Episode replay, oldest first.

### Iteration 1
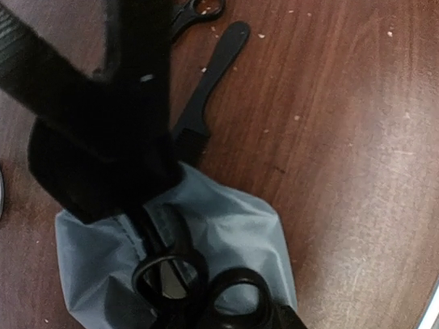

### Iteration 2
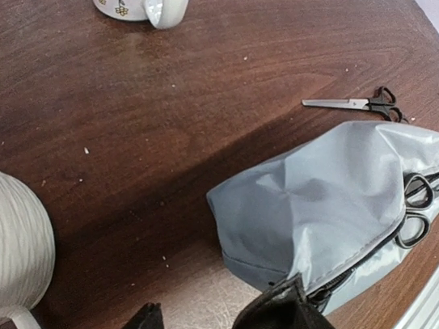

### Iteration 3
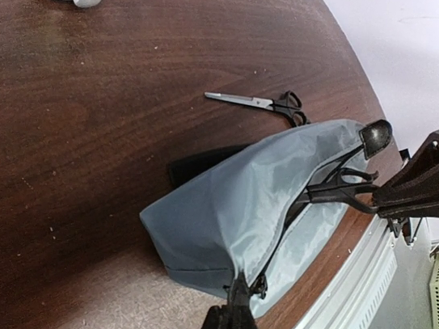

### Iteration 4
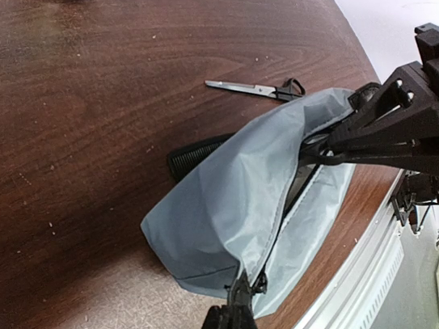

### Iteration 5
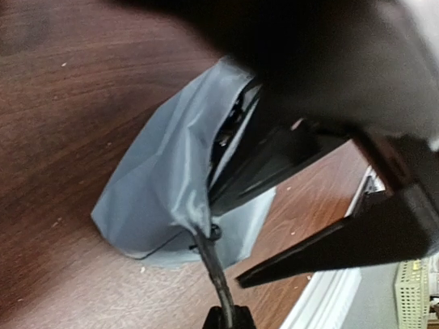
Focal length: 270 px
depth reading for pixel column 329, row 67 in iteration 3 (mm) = 467
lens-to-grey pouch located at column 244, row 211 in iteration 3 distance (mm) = 123
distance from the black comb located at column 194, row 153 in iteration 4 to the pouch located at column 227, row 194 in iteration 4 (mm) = 103
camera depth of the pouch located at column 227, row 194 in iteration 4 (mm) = 126
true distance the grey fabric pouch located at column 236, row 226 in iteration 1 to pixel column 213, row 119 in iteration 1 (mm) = 89
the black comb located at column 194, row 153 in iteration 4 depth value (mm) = 223
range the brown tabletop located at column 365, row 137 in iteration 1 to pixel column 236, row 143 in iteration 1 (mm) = 78
